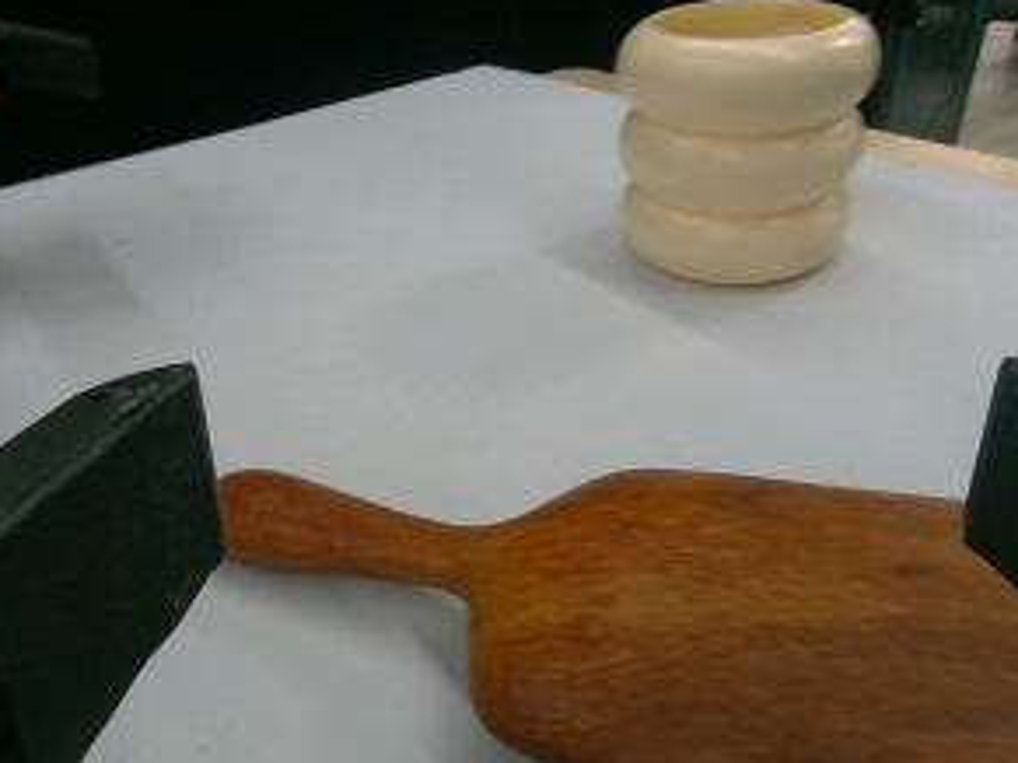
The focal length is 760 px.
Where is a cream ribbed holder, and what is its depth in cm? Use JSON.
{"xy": [746, 71], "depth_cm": 27.5}
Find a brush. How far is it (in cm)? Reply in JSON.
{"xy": [757, 652], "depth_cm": 13.4}
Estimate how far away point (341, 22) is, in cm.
117.3
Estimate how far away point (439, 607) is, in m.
0.20
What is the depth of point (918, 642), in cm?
12.8
